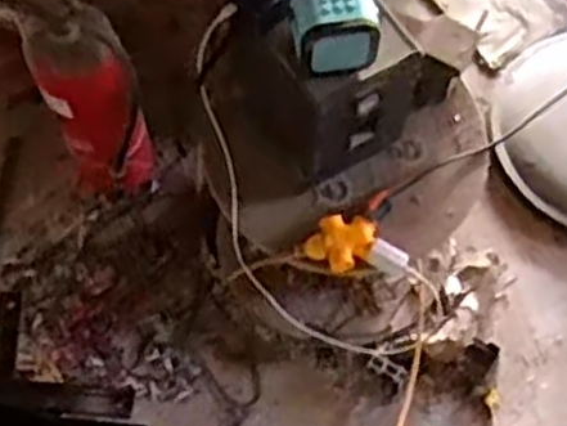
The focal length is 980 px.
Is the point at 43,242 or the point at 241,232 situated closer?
the point at 241,232

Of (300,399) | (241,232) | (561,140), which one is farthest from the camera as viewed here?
(561,140)

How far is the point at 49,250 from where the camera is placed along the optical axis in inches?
65.88

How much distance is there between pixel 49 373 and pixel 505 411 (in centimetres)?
102.3

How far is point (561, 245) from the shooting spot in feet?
5.622

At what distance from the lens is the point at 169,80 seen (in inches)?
64.62

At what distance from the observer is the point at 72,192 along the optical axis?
1.714 metres

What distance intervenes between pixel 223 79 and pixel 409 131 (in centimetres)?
28.5

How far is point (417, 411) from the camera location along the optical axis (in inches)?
60.70

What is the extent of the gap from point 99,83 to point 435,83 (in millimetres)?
474

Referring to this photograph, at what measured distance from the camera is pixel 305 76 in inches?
45.37

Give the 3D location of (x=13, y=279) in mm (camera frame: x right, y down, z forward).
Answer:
(-450, 112, 1648)

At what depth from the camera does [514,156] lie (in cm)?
176.3

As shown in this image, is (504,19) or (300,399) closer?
(300,399)

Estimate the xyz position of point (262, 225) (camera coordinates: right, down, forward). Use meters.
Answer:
(-0.027, 0.017, 1.315)

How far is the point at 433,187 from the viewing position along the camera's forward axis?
4.358ft

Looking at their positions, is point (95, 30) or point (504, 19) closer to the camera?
point (95, 30)

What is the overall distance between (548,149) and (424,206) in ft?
1.701

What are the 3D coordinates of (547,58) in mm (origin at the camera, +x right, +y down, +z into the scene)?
(479, -280, 1790)

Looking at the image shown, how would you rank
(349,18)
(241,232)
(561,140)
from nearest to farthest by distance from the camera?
(349,18)
(241,232)
(561,140)

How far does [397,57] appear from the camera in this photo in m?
1.172

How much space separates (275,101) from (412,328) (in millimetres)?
530

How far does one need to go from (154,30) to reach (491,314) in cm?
72.1
